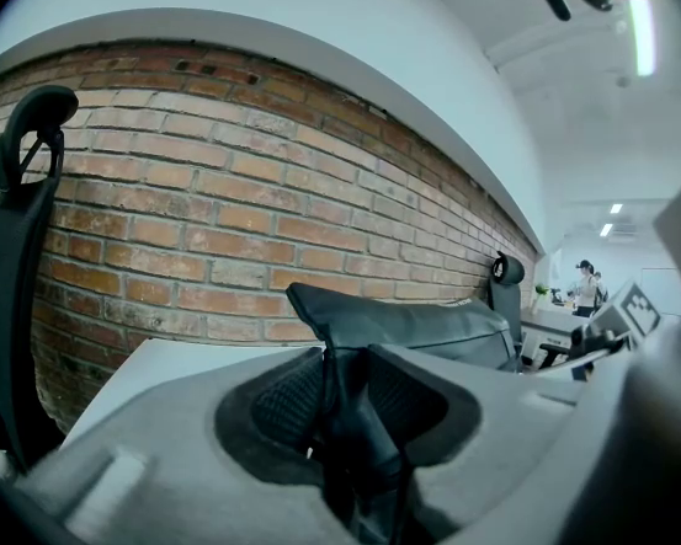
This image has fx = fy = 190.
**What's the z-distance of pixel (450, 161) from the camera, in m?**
About 0.627 metres.

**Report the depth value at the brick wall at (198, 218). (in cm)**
About 31.0 centimetres.

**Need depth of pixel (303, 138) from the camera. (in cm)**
About 37.8 centimetres.

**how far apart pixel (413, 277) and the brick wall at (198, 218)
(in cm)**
About 59.9 centimetres.

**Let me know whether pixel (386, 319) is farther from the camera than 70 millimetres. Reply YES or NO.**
YES.

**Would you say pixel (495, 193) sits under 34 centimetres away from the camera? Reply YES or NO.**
NO.

